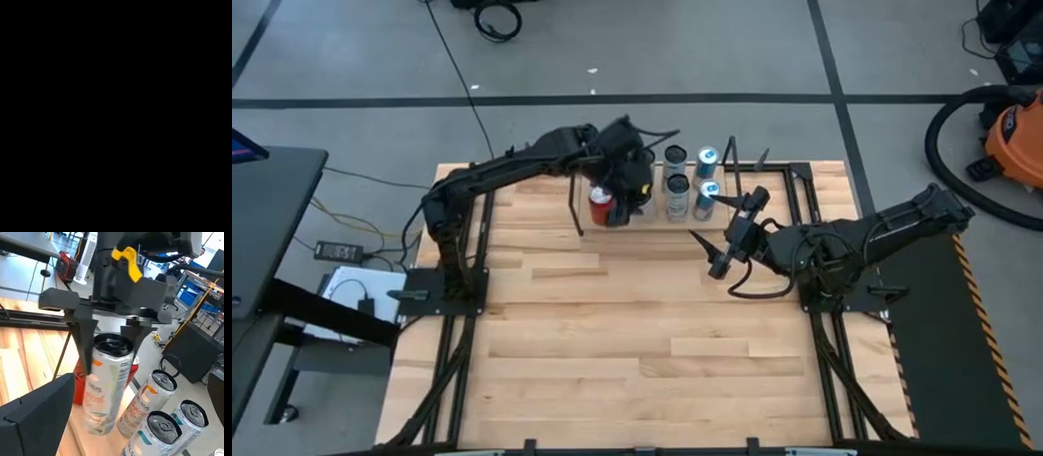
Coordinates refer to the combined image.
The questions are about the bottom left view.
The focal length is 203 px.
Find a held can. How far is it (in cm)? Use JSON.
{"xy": [101, 393], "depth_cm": 26.9}
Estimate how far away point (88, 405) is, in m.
0.293
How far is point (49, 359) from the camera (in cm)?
58.4
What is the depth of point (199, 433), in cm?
32.0
